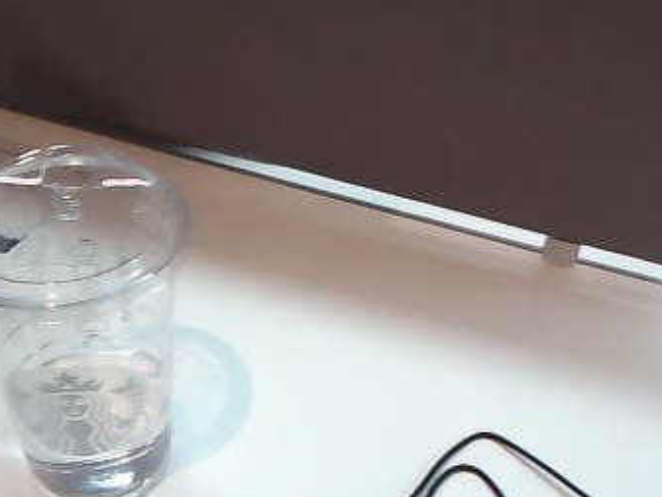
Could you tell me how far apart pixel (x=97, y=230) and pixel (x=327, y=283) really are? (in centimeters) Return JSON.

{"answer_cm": 22.5}

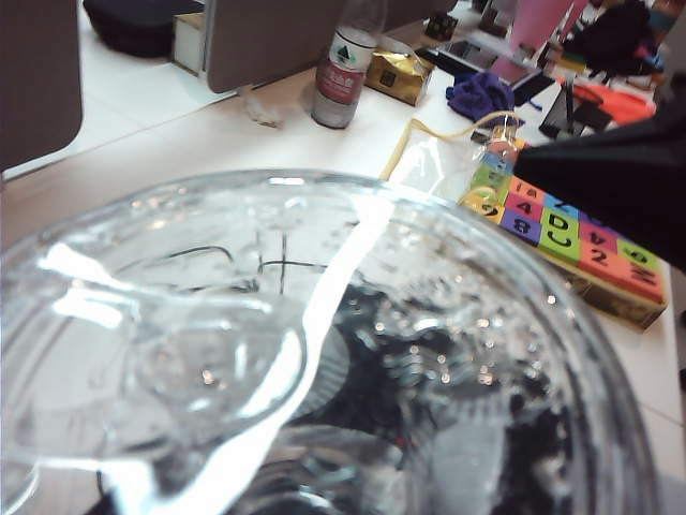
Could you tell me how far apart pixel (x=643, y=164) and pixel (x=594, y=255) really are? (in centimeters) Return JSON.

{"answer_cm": 44.7}

